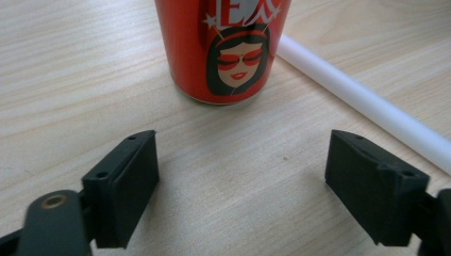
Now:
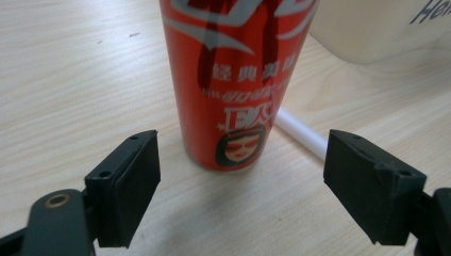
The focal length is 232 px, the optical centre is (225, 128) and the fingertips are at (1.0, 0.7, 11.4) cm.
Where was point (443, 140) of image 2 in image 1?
out of view
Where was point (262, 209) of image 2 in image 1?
[264, 148]
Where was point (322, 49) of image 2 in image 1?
out of view
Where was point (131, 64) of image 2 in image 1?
out of view
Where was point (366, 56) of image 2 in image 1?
out of view
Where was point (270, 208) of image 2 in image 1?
[274, 147]
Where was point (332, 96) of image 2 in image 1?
[349, 29]
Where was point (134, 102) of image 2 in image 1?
[114, 34]
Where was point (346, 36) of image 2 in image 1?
out of view
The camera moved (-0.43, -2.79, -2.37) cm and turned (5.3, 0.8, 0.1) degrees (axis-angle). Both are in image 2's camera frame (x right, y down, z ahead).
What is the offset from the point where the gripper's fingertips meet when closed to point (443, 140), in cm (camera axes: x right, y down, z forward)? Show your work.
In image 1: out of view, so can't triangulate
Depth ≈ 17.2 cm
Right of the camera = (x − centre x) × depth ÷ focal length = (443 − 225) × 17.2 ÷ 232 = 16.2 cm
Down from the camera = (y − centre y) × depth ÷ focal length = (140 − 128) × 17.2 ÷ 232 = 0.9 cm
From the fingertips = (right, down, depth) − fingertips = (16.2, 0.9, 17.2) − (1.0, 0.7, 11.4) = (15.2, 0.2, 5.8) cm
Is that point where the fingertips would close? no
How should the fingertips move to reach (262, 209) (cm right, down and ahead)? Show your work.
In image 1: (264, 148)
Lens distortion: small
Without the rotation = (264, 148) rotated by (-5.3, -0.8, -0.1) degrees = (261, 170)
Parallax in y = 170 − 209 = -39 px
Pixels from centre = 170 − 128 = 42 px
Depth = (focal length × move down − pixels from centre × move ahead) ÷ parallax = (232 × (-2.79) − 42 × (-2.37)) ÷ (-39) = (-647.28 − (-99.54)) ÷ (-39) = -547.74 ÷ (-39) = 14.0 cm
Right of the camera = (x − centre x) × depth ÷ focal length = (262 − 225) × 14.0 ÷ 232 = 2.2 cm
Down from the camera = (y − centre y) × depth ÷ focal length = (209 − 128) × 14.0 ÷ 232 = 4.9 cm
From the fingertips = (right, down, depth) − fingertips = (2.2, 4.9, 14.0) − (1.0, 0.7, 11.4) = (1.2, 4.2, 2.6) cm
Is that point where the fingertips would close? no
